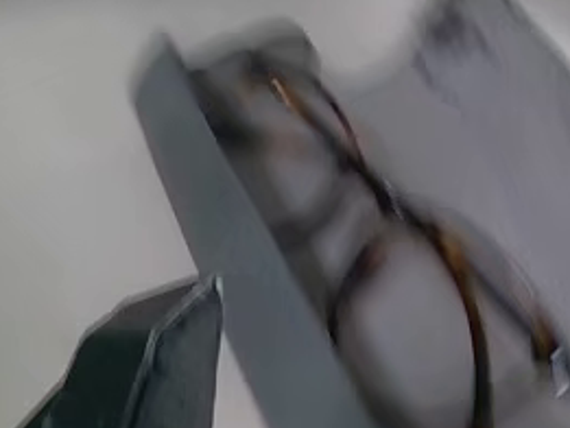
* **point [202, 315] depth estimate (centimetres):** 9.2
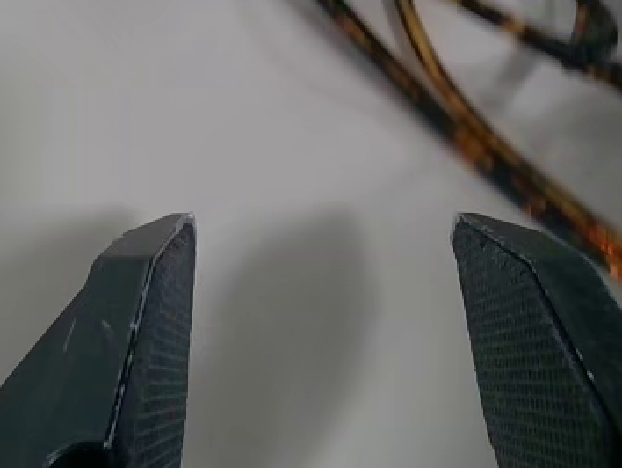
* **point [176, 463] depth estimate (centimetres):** 8.8
